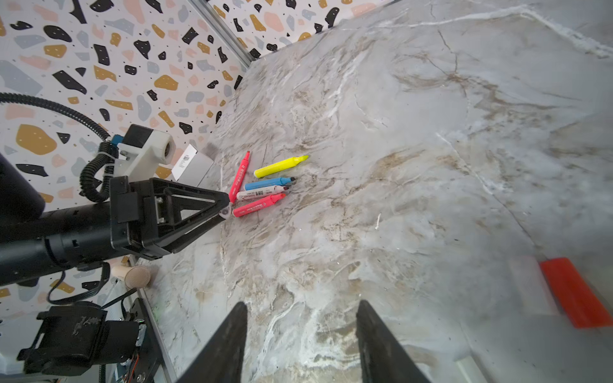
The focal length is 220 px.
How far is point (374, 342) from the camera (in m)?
0.074
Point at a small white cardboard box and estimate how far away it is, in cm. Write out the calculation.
Pixel: (190, 169)
Endpoints: (179, 160), (203, 177)
Size in the image = √((203 - 179)² + (177 - 160)²) = 29 px
Physical size ≈ 7.9 cm
Distance = focal length · physical size / size in the image = 220 · 7.9 / 29 = 59.9 cm
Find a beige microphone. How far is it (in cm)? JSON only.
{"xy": [135, 275], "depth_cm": 48.6}
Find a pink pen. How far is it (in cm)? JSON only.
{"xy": [241, 172], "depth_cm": 45.5}
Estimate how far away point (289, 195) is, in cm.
35.0
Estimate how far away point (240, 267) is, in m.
0.347
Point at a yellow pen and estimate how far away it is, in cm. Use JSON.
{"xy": [290, 162], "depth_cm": 36.8}
